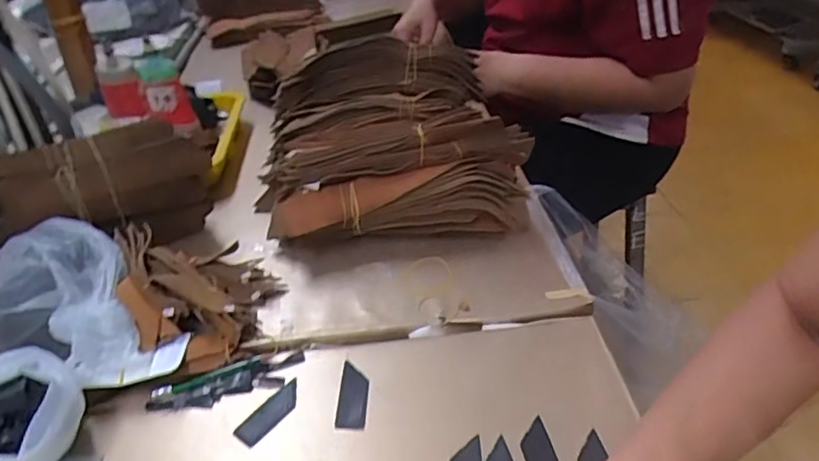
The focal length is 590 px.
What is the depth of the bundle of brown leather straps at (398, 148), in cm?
71.7
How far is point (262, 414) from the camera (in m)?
0.46
